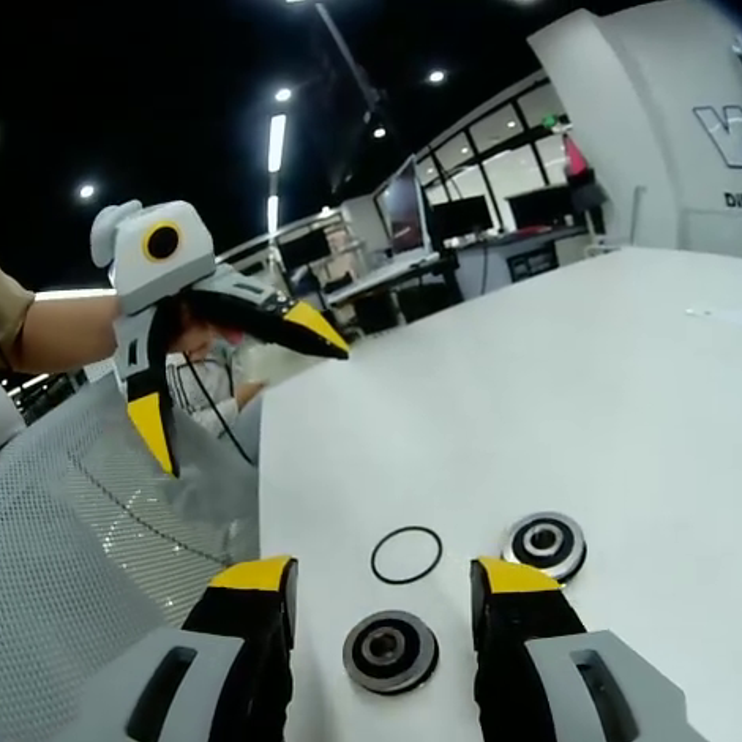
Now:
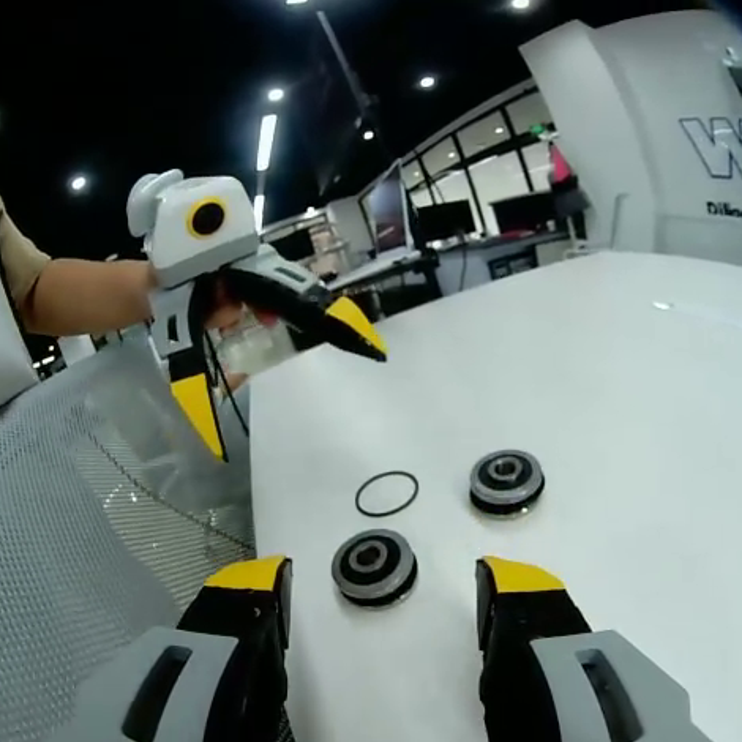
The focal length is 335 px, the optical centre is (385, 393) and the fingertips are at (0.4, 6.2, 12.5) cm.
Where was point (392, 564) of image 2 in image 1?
[410, 656]
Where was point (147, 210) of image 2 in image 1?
[107, 240]
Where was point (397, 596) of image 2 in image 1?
[416, 685]
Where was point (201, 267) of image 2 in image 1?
[162, 291]
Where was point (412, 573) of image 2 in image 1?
[433, 662]
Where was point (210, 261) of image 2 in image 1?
[170, 284]
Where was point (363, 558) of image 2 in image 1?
[378, 647]
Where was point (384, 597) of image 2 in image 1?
[403, 688]
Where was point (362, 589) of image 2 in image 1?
[379, 682]
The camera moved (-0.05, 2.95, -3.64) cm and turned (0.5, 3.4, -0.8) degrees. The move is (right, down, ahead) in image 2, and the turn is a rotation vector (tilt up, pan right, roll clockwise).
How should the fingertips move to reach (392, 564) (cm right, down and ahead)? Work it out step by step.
In image 1: (410, 656)
Lens distortion: too large to triangulate
Depth ≈ 14.2 cm
Right of the camera ≈ 0.3 cm
Down from the camera ≈ 8.0 cm
From the fingertips = (right, down, depth) − fingertips = (0.3, 8.0, 14.2) − (0.4, 6.2, 12.5) = (-0.1, 1.8, 1.7) cm
Between the fingers? no
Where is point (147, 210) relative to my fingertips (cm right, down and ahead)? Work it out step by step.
In image 1: (107, 240)
Lens distortion: too large to triangulate
Depth ≈ 15.5 cm
Right of the camera ≈ -15.8 cm
Down from the camera ≈ -12.1 cm
From the fingertips = (right, down, depth) − fingertips = (-15.8, -12.1, 15.5) − (0.4, 6.2, 12.5) = (-16.2, -18.3, 3.0) cm
Between the fingers? no
